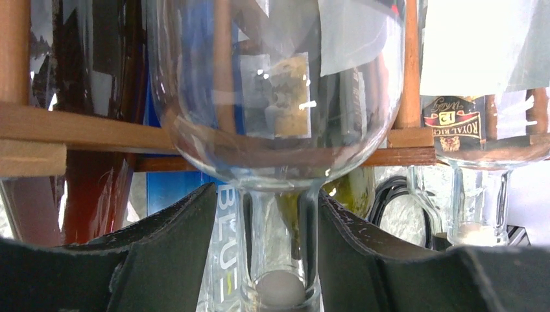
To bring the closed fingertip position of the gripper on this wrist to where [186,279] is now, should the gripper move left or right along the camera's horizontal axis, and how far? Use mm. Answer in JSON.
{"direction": "left", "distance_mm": 26}

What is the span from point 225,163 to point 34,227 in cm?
11.1

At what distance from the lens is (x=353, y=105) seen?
0.316ft

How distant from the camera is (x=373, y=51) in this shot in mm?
97

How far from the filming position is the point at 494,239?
181mm

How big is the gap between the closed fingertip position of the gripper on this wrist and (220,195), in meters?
0.08

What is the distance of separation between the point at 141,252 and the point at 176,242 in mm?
23

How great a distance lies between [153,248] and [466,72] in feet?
0.78

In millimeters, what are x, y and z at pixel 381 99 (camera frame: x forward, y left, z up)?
(103, -39, 21)

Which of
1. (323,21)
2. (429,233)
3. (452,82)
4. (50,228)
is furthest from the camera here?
(429,233)

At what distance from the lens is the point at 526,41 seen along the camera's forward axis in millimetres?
189

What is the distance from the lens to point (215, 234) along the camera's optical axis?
21.7 cm

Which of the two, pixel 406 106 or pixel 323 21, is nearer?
pixel 323 21

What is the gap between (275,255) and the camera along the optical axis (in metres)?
0.11

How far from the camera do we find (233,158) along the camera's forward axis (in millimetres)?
93

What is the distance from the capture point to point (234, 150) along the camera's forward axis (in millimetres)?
91

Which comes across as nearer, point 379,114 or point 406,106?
point 379,114

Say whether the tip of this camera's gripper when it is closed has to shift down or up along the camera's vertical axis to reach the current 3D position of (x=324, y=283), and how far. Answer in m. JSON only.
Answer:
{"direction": "down", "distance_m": 0.030}

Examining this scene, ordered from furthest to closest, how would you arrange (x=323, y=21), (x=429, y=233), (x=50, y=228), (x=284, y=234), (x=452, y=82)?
(x=429, y=233) > (x=452, y=82) > (x=50, y=228) > (x=284, y=234) > (x=323, y=21)

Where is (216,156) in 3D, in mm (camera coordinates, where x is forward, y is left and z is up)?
(94, 19, 0)

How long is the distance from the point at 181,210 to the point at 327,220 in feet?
0.17

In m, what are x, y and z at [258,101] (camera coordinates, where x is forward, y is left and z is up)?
(0.086, 0.005, 0.017)

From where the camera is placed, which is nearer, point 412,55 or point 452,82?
point 412,55

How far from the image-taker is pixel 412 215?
1.515 ft

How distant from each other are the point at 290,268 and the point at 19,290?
0.09 m

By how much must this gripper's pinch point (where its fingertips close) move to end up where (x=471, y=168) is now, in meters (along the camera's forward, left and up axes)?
(0.039, -0.140, 0.011)

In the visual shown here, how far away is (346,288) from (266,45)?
0.07 meters
